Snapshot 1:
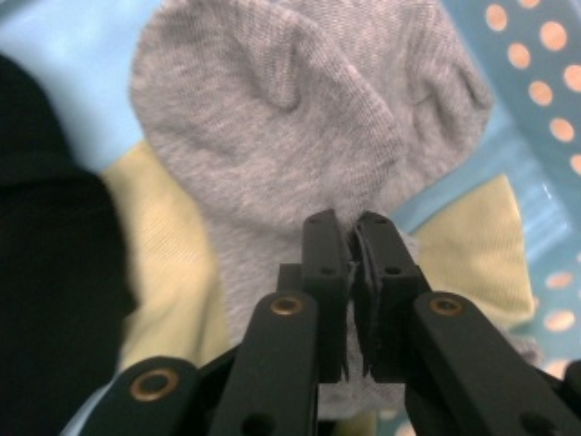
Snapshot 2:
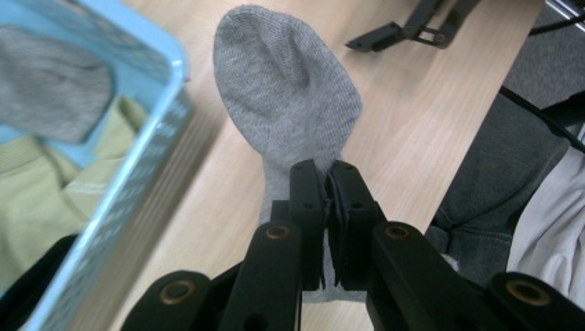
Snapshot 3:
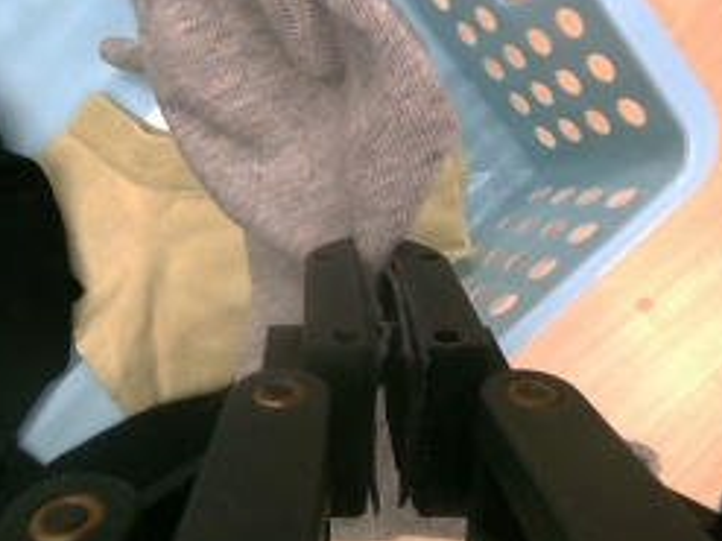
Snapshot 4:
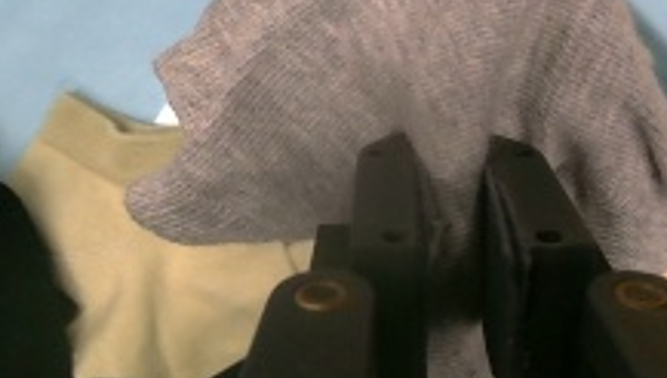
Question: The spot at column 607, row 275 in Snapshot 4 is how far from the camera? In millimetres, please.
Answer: About 75 millimeters

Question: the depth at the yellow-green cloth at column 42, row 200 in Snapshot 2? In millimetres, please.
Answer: About 202 millimeters

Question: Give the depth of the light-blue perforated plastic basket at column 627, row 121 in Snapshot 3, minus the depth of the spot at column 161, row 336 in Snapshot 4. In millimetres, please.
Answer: -34 millimeters

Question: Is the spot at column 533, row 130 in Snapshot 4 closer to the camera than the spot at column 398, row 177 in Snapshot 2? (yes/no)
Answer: Yes

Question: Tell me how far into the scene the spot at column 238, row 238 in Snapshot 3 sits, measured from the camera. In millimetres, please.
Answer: About 221 millimeters

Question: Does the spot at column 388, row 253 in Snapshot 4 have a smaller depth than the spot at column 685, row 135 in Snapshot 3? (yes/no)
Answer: Yes

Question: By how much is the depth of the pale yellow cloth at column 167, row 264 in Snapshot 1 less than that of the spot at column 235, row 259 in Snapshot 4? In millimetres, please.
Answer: 77 millimeters

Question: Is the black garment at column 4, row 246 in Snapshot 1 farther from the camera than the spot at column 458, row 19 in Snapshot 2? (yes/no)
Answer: No

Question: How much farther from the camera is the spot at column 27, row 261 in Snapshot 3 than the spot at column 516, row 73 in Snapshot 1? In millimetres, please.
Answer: 60 millimeters

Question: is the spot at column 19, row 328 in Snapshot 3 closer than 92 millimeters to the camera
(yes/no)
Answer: No

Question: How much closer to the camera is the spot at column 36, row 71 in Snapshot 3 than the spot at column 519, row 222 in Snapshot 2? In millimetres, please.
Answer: 140 millimeters

